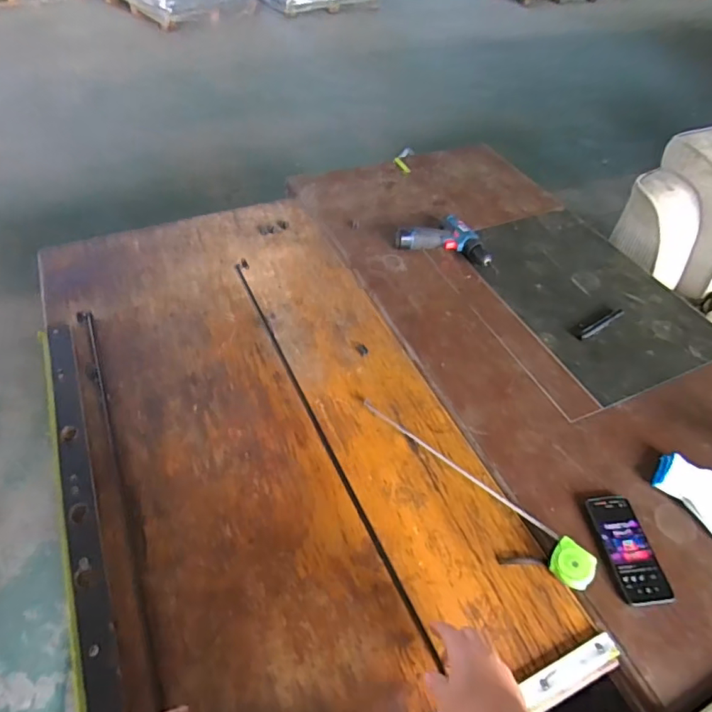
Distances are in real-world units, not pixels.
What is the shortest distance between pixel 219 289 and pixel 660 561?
0.949m

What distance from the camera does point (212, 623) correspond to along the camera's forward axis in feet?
2.213

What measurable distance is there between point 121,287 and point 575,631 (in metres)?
1.051

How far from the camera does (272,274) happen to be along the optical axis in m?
1.142

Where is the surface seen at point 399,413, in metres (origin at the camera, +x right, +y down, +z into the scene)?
(0.079, 0.106, 0.917)

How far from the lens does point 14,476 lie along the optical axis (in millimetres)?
1696

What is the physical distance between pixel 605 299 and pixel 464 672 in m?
0.905

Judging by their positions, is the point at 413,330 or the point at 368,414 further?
the point at 413,330

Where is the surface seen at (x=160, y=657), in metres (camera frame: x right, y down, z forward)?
(-0.252, 0.389, 0.643)

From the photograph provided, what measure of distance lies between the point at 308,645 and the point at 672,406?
2.545ft

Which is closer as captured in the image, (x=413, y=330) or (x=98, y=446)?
(x=98, y=446)

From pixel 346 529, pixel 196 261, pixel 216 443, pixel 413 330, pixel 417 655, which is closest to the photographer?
pixel 417 655

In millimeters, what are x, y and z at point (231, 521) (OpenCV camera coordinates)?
(-192, 255, 767)

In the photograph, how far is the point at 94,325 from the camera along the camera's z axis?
1002mm

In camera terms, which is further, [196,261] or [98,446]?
[196,261]

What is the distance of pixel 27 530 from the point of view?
1.479 m

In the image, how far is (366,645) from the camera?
26.12 inches

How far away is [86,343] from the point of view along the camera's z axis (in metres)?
0.971

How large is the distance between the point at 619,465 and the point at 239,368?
0.710 metres

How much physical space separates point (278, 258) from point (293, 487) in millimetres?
584

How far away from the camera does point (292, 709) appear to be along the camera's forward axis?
2.018ft

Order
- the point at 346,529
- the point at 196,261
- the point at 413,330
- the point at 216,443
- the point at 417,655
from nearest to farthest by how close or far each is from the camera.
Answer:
1. the point at 417,655
2. the point at 346,529
3. the point at 216,443
4. the point at 413,330
5. the point at 196,261

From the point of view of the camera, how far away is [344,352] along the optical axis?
1.001 m
